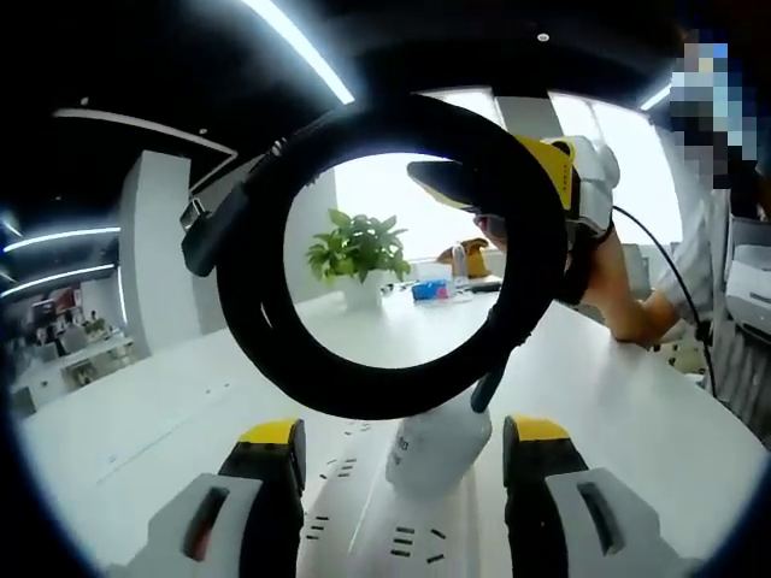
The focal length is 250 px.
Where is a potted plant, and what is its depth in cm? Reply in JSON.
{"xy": [352, 255], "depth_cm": 78.4}
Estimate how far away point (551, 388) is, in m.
0.208
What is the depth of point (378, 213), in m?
2.232
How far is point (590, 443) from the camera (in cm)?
12.0
